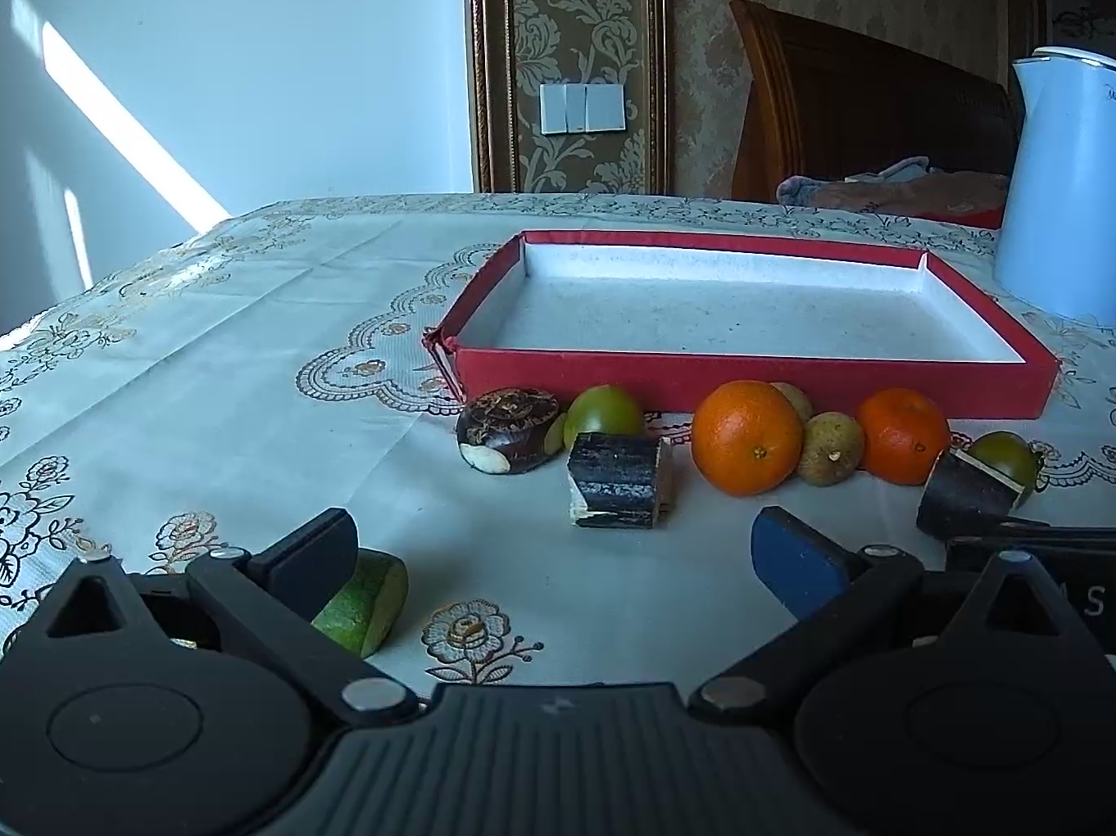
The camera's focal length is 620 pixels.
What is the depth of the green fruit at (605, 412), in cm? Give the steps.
Actual size ~ 3.0 cm
Endpoints: (564, 421), (639, 406)
Size in the image = sqrt((639 - 564)**2 + (421 - 406)**2) = 76 px
Distance = focal length * actual size / size in the image = 620 * 3.0 / 76 = 24.5 cm
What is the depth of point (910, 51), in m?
1.50
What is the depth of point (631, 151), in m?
1.12
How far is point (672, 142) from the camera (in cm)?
119.4
